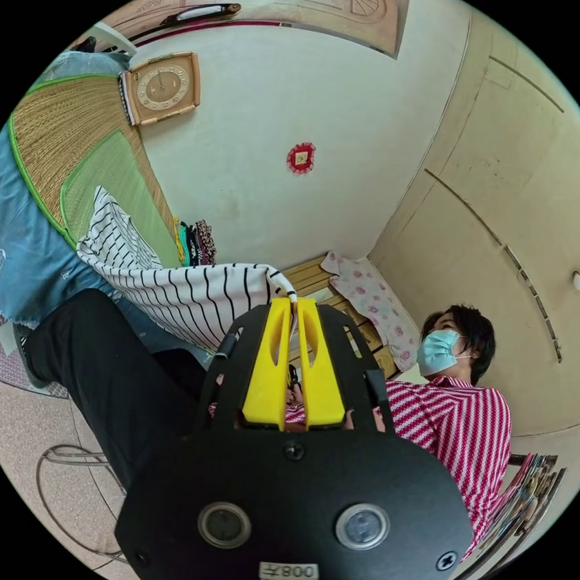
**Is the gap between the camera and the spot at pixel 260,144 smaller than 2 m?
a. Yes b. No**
a

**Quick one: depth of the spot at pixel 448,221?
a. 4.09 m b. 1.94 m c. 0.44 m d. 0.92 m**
b

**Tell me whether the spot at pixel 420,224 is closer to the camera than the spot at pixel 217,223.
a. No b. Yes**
a

